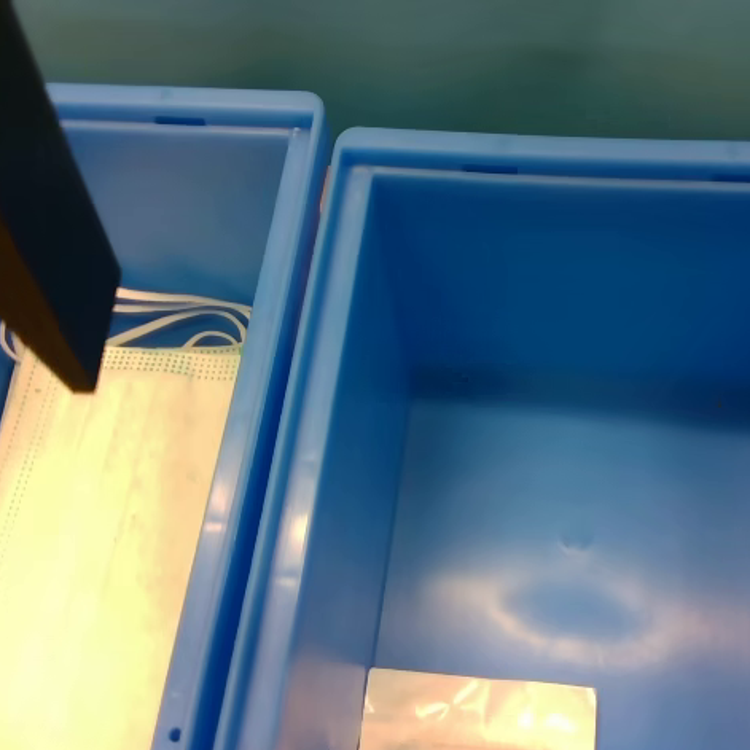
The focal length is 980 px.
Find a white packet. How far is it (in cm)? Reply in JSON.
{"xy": [480, 718], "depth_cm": 30.4}
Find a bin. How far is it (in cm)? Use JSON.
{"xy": [575, 287], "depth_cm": 30.5}
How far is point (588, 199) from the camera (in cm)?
26.5
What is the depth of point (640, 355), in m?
0.342
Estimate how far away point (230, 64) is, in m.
0.464
